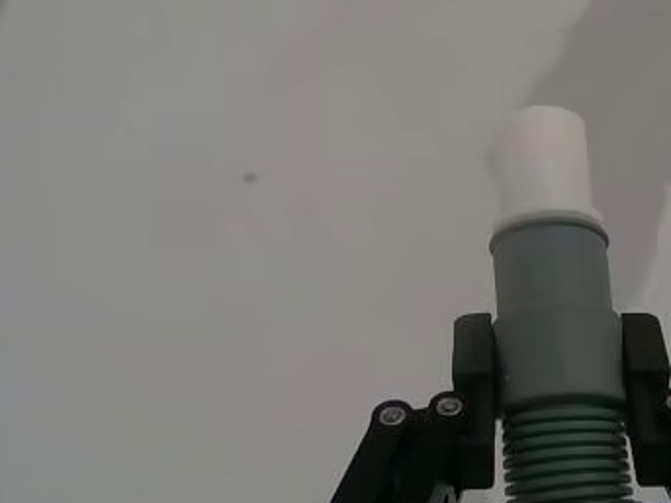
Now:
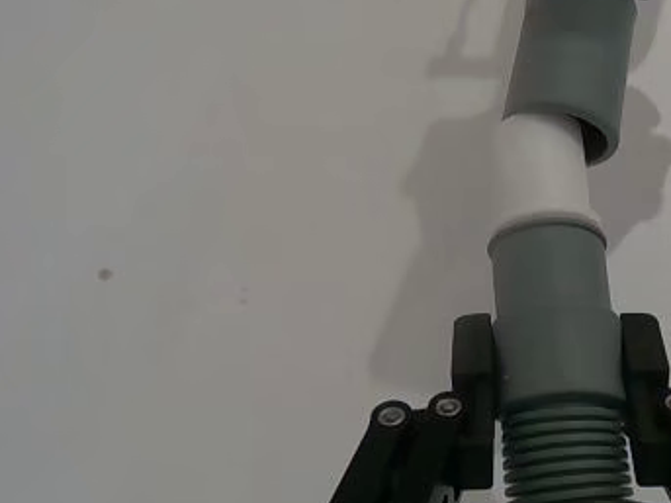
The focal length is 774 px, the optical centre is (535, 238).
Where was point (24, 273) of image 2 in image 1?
[227, 169]
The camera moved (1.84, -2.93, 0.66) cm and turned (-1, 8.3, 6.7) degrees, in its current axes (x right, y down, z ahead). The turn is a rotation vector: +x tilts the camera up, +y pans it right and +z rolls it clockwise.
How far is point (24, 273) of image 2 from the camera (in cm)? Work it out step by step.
Same point in image 1: (227, 169)
Lens distortion: too large to triangulate
Depth ≈ 28.6 cm
